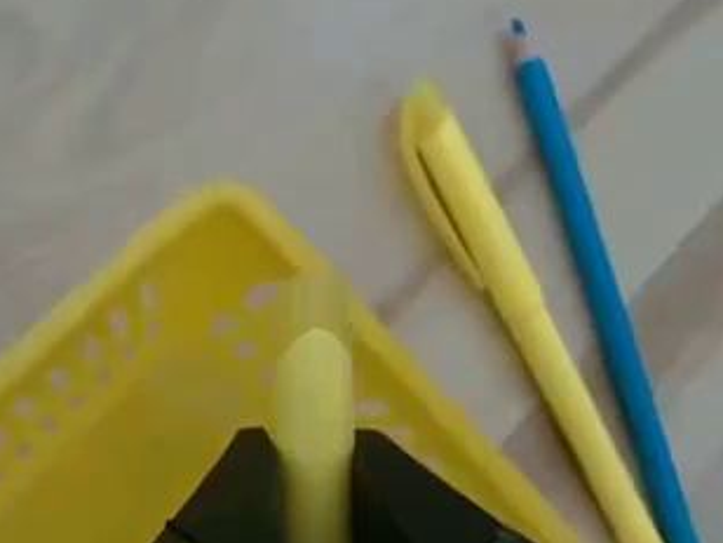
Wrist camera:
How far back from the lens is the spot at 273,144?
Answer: Approx. 18.4 cm
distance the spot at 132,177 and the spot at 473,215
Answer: Approx. 8.2 cm
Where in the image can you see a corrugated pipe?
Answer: Not in the image
